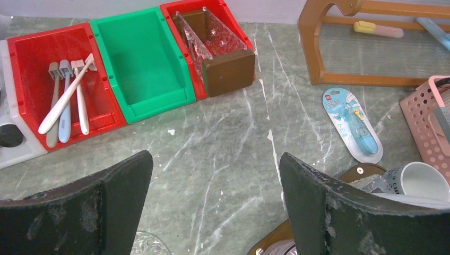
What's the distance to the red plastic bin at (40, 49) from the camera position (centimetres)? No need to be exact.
~37 centimetres
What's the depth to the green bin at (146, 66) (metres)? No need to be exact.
~0.45 metres
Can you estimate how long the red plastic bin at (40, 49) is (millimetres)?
~184 millimetres
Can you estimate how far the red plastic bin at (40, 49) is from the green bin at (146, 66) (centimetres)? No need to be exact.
~17 centimetres
